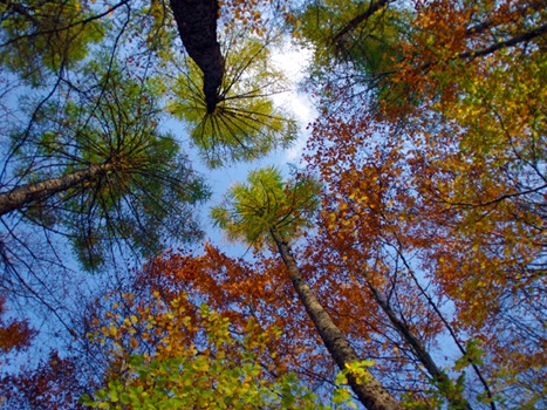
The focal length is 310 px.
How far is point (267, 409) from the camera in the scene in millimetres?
3620

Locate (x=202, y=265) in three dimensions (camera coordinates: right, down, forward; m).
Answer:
(-2.15, 1.77, 8.99)

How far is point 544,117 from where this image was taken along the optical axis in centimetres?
449

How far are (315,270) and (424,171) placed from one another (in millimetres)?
3478

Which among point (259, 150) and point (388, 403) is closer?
point (388, 403)

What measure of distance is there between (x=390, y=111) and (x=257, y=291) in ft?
18.2

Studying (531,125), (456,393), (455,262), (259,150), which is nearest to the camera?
(456,393)

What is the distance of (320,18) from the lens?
7.27 m

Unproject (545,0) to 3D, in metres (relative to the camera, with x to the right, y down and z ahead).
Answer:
(4.59, -3.51, 6.03)

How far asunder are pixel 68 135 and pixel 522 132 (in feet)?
22.2

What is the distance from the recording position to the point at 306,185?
8.41 meters

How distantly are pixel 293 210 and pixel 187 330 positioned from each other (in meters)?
4.08

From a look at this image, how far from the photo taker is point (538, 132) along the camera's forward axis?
16.9 feet

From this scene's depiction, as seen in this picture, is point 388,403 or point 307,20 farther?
point 307,20

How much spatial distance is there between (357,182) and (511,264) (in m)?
3.08

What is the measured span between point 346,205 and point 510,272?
2.91 meters

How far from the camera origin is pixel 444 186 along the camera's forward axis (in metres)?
5.88

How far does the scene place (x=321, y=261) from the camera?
8.42m

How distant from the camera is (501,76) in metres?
4.68

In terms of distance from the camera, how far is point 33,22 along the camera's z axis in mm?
2979

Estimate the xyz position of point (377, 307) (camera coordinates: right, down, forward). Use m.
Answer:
(2.43, 2.46, 7.89)

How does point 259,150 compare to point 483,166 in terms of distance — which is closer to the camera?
point 483,166

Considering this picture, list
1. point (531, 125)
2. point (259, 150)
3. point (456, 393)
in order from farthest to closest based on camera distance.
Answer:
point (259, 150), point (531, 125), point (456, 393)
